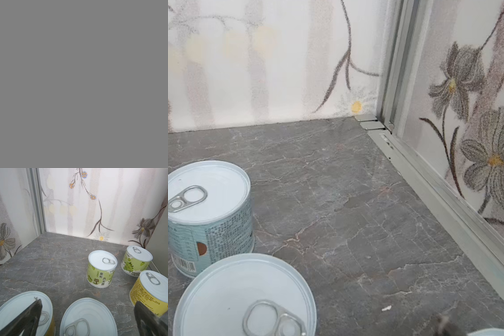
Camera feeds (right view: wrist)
what depth is pixel <241, 27> at
(Unit: centimetres) A rough figure will do. Say it as you would aloud.
Answer: forty-three centimetres
pixel <477, 184> or pixel <182, 277> nearer to camera
Answer: pixel <182, 277>
Could you estimate how much farther pixel <181, 59> is from the camera than pixel <277, 294>, in centimetres? A rough figure will do. Say it as you would aloud.
Answer: twenty-five centimetres
is pixel <413, 149> behind pixel <282, 213> depth-wise
Answer: yep
